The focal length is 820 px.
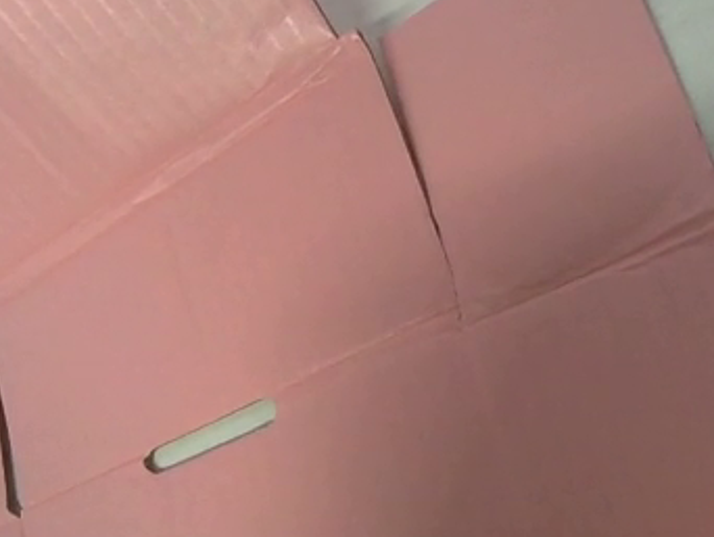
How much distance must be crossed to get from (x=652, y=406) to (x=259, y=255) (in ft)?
0.22

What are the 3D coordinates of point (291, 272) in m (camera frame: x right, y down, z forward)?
(-0.010, 0.001, 0.127)

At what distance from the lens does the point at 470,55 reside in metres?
0.12

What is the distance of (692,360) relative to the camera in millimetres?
89

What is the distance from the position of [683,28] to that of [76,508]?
12.4cm

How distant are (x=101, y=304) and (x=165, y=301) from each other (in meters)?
0.02

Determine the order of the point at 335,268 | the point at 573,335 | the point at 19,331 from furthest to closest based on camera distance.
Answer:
the point at 19,331
the point at 335,268
the point at 573,335

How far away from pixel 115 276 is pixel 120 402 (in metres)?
0.02

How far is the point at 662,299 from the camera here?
92mm

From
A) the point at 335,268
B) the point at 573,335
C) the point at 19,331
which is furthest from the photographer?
the point at 19,331

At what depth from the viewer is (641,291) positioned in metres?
0.09

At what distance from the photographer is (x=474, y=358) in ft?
0.35

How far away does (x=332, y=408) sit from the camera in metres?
0.12

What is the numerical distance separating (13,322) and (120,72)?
55 millimetres

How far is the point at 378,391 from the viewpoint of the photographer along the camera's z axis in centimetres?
11.3

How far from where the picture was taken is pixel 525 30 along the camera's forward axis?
4.37 inches

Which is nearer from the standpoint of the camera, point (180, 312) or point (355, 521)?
point (355, 521)

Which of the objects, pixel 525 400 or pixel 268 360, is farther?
pixel 268 360

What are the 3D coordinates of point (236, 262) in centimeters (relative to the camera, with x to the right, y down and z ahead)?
(-1.9, -0.1, 13.5)

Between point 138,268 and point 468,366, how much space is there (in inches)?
2.78

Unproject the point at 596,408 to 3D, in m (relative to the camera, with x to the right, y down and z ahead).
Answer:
(0.029, 0.017, 0.094)

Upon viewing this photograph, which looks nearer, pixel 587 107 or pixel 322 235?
pixel 587 107

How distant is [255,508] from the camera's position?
0.12m
